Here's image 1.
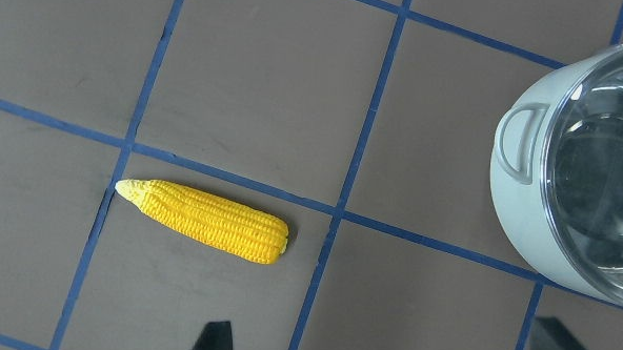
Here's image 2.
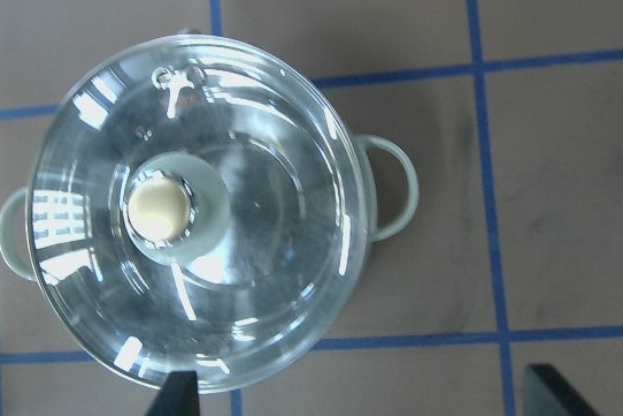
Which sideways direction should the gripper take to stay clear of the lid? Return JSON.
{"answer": "right"}
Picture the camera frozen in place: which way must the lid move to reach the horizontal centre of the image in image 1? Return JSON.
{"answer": "left"}
